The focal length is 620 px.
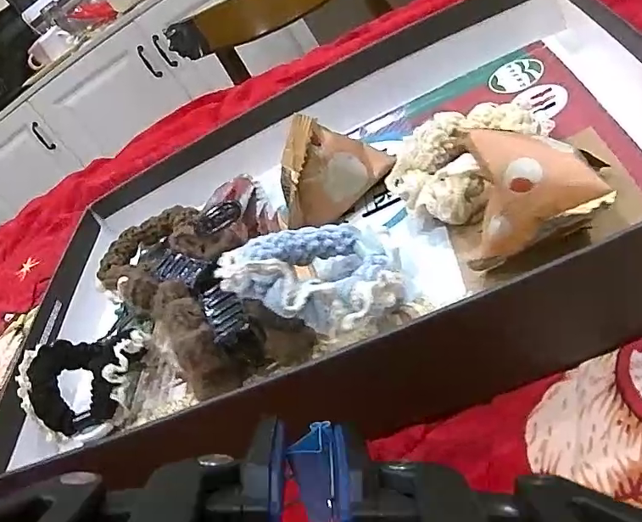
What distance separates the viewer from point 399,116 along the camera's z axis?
1.082ft

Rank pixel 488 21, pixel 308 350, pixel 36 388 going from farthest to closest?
pixel 488 21 → pixel 36 388 → pixel 308 350

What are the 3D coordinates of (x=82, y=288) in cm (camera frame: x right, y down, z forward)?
(-14.4, 1.6, 36.6)

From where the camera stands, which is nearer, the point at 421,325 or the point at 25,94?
the point at 421,325

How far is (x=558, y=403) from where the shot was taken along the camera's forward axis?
17.3 centimetres

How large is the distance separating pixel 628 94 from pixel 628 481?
16.4 cm

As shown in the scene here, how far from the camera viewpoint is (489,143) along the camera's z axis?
0.202 metres

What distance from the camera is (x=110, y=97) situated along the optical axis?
1.806m

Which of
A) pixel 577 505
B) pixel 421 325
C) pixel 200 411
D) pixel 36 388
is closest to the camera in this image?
pixel 577 505

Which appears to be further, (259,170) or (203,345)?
(259,170)

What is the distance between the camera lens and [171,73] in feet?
5.789

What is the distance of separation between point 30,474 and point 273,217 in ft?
0.556

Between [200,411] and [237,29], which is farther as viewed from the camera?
[237,29]

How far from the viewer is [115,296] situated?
0.351 m

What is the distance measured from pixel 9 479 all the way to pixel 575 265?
8.65 inches

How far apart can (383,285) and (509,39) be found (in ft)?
0.585

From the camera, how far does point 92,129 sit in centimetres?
187.0

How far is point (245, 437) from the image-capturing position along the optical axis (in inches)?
7.83

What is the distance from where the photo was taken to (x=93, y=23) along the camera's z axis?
179.5 cm

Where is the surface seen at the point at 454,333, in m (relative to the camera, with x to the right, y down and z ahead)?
(0.036, 0.020, 0.168)

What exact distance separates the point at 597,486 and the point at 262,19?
105.7 centimetres

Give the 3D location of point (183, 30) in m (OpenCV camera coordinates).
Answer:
(-0.247, -0.419, 1.078)

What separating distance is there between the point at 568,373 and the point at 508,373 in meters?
0.019
